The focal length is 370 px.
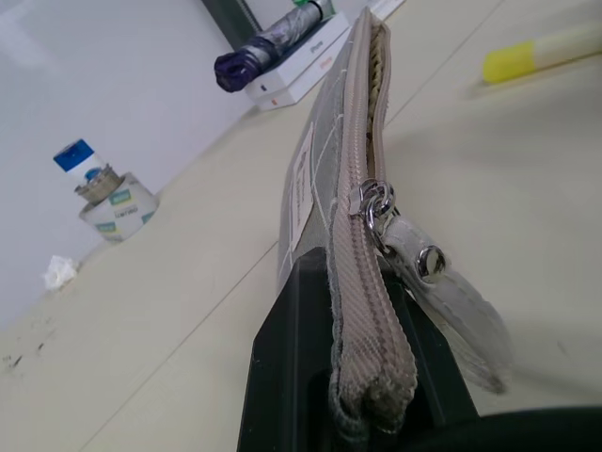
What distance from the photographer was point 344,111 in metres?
0.10

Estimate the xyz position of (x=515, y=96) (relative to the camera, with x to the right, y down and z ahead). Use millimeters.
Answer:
(147, -90, 246)

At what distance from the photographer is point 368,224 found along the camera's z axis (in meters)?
0.07

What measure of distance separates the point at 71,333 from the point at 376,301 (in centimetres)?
41.9

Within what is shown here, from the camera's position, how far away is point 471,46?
339mm

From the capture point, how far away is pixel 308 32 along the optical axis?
1.892ft

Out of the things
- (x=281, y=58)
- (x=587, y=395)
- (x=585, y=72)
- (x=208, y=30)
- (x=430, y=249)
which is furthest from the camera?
(x=208, y=30)

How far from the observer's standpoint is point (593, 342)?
0.12 metres

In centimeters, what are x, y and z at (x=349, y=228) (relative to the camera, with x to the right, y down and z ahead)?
(1.0, 0.0, 7.3)

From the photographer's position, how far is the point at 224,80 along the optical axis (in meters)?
0.52

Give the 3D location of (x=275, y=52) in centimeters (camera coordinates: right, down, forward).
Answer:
(-3.5, -25.6, 53.3)

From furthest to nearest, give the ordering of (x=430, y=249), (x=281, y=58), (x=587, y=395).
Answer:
(x=281, y=58)
(x=587, y=395)
(x=430, y=249)

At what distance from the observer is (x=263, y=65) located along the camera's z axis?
20.83 inches

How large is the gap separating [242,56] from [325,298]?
52.0cm

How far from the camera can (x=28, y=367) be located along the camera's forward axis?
0.38 meters

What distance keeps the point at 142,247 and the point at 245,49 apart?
307mm

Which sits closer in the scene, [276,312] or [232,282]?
[276,312]

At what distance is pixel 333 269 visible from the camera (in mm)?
69

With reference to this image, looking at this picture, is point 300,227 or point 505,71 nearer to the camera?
point 300,227

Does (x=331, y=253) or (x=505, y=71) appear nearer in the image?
(x=331, y=253)

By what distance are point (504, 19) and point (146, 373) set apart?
0.43 m

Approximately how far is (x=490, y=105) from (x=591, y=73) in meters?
0.06
